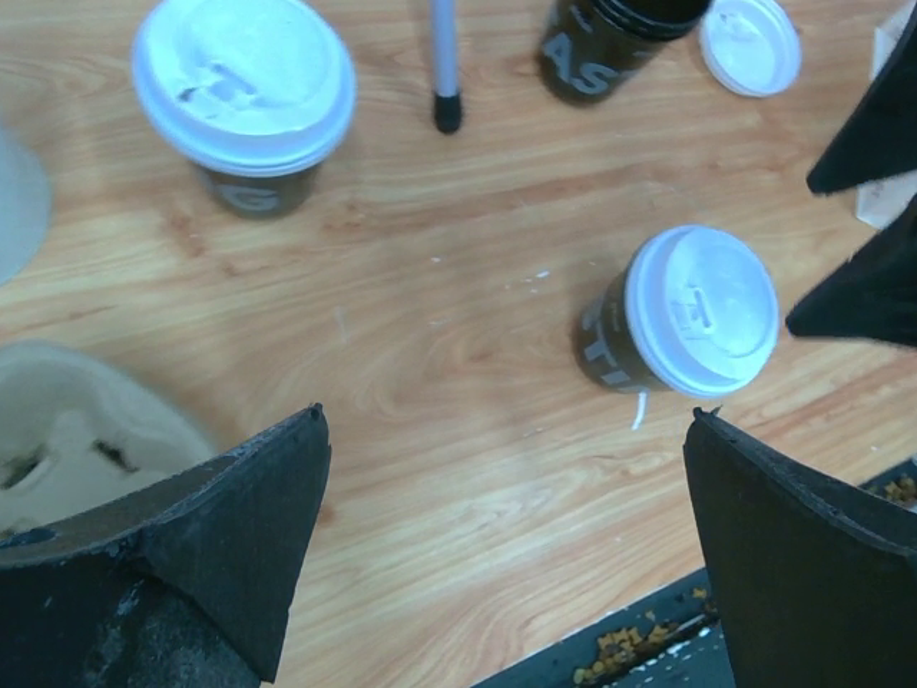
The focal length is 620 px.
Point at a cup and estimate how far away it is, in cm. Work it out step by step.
Location: (241, 68)
Edges: (143, 108), (353, 108)
Size in pixels = 353 − 143 = 210 px
True size ≈ 8.4 cm
Distance = focal length × true size ÷ size in pixels = 620 × 8.4 ÷ 210 = 24.8 cm
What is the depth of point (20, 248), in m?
0.298
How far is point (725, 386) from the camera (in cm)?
31.1
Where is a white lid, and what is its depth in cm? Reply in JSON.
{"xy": [748, 35], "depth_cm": 50.5}
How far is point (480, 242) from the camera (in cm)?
39.2
